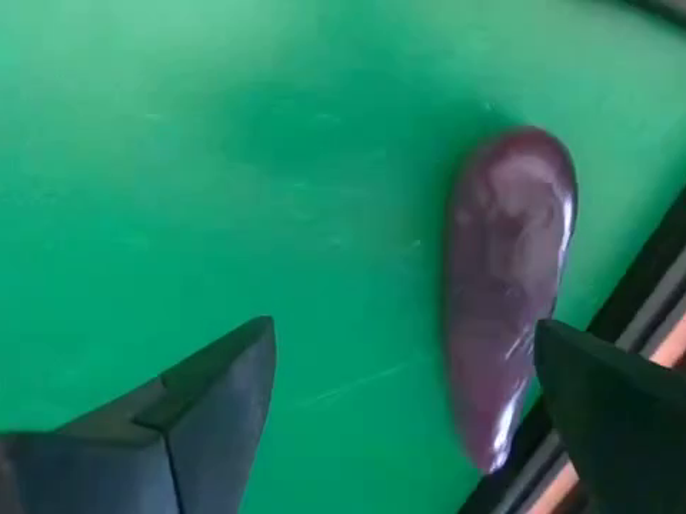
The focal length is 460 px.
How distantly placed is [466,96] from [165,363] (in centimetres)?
16.9

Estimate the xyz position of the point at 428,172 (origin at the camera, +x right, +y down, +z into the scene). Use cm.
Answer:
(3.2, -3.2, 17.1)

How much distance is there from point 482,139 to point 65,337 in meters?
0.191

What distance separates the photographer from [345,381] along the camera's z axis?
0.217m

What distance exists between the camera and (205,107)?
0.529 feet

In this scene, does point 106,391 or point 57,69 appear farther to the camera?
point 106,391

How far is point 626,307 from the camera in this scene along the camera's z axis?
0.622 ft

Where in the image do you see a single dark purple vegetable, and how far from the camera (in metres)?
[506, 286], 0.154 metres

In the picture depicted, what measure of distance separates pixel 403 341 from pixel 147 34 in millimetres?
152

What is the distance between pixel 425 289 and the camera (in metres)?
0.194

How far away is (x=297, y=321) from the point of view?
201mm

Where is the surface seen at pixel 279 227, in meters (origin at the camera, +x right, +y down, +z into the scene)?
(-0.024, -0.011, 0.181)

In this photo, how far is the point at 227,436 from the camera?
7.8 cm

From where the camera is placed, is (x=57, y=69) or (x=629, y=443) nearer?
(x=629, y=443)

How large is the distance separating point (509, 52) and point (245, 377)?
0.441 feet

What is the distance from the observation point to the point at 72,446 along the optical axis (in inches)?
1.67

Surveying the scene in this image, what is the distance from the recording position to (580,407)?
84 millimetres

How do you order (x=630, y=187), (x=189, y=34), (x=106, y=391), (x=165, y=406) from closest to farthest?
(x=165, y=406) → (x=189, y=34) → (x=630, y=187) → (x=106, y=391)
